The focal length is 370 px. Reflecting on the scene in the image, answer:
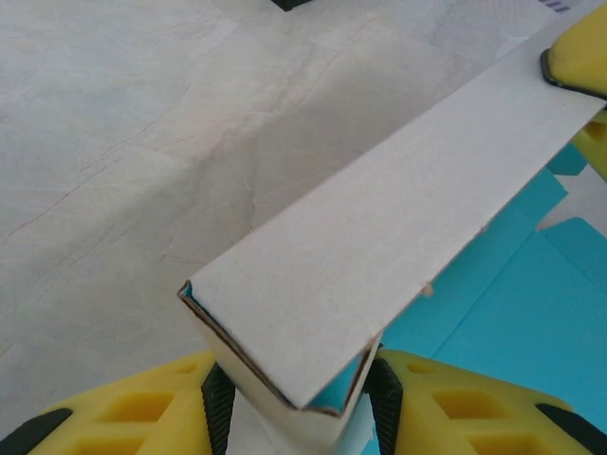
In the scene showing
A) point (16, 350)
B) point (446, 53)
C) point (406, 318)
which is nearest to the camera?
point (16, 350)

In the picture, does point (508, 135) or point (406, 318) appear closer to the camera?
point (508, 135)

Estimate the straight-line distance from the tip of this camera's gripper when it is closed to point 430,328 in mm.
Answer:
125

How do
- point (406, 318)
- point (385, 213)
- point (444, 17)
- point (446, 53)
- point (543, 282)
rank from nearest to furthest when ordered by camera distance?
point (385, 213)
point (406, 318)
point (543, 282)
point (446, 53)
point (444, 17)

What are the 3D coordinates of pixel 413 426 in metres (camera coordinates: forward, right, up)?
(0.062, 0.019, -0.033)

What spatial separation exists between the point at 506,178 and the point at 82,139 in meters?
0.215

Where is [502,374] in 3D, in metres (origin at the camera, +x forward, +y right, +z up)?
(0.191, 0.106, -0.076)

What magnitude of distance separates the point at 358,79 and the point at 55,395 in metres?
0.270

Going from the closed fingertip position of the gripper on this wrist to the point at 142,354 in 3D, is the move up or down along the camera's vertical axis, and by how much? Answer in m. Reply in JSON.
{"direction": "down", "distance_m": 0.019}

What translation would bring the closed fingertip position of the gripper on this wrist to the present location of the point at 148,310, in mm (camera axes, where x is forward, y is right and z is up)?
(77, -69, -2)

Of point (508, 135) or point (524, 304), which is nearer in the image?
point (508, 135)

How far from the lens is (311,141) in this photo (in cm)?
24.4

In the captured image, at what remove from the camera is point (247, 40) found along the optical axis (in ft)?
0.919

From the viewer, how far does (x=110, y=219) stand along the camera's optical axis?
0.187 metres

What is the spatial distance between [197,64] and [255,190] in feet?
0.357

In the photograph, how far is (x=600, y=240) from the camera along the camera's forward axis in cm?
25.0

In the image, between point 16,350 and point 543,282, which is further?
point 543,282

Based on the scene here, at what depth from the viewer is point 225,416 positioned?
3.36 inches

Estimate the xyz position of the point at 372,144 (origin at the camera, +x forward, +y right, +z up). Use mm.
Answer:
(254, 51, 57)

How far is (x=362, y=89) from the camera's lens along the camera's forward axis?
0.281m

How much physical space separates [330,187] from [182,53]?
0.239 m

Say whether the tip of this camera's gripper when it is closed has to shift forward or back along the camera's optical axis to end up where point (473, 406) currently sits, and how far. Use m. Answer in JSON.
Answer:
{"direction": "back", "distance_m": 0.024}

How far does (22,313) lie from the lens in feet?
0.518

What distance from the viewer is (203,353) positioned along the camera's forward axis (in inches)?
3.36

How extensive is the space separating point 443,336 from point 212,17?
277mm

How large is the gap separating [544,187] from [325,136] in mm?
163

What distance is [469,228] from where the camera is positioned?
0.196 ft
